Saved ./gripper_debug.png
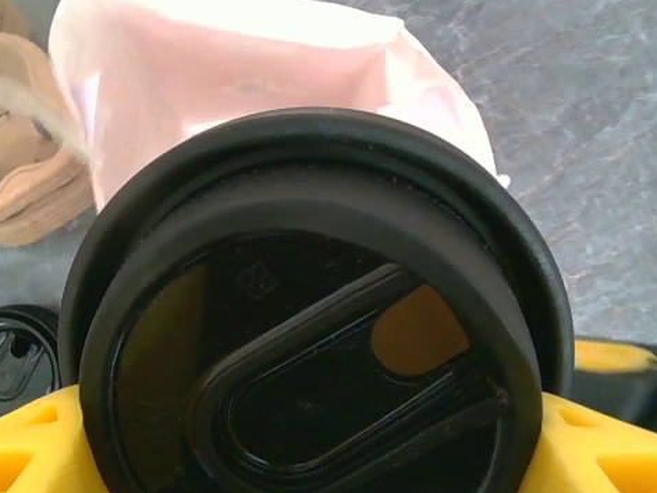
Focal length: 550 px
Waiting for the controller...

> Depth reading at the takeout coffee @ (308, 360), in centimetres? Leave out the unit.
8.4
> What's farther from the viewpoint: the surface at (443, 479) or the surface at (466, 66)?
surface at (466, 66)
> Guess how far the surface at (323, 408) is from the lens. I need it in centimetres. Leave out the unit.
8.7
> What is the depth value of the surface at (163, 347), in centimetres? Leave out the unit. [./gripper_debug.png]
8.1
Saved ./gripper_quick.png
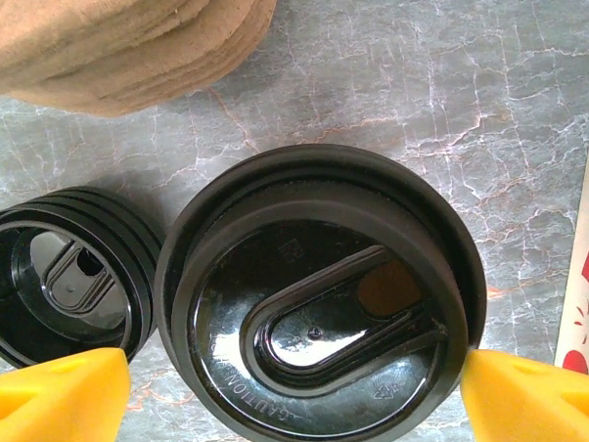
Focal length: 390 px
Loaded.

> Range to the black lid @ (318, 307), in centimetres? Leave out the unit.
9.4
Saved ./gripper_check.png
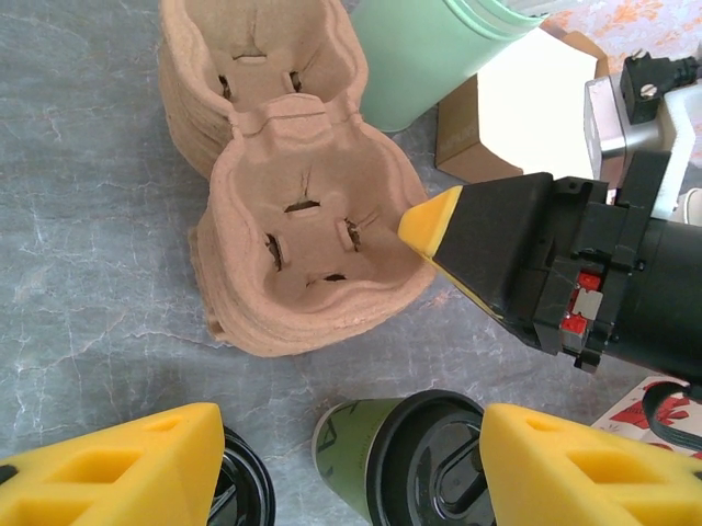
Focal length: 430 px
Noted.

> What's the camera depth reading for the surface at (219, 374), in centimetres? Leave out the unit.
28.8
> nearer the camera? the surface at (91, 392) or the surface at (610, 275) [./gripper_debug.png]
surface at (91, 392)
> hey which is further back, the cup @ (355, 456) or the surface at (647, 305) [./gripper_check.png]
cup @ (355, 456)
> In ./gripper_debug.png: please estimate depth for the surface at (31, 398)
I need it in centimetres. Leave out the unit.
36.0
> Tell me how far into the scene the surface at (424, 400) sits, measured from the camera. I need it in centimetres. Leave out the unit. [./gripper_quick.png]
9.3
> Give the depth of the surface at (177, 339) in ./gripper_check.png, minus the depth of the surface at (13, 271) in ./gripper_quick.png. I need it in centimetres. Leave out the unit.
9.5
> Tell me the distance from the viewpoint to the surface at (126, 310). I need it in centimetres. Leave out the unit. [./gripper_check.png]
26.8
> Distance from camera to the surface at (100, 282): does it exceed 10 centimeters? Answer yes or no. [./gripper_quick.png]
Yes
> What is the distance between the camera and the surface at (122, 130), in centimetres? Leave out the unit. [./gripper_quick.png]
20.2
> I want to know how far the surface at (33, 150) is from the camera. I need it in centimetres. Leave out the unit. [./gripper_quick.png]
20.8
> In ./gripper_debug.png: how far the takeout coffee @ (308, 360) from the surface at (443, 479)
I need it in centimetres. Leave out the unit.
2.8
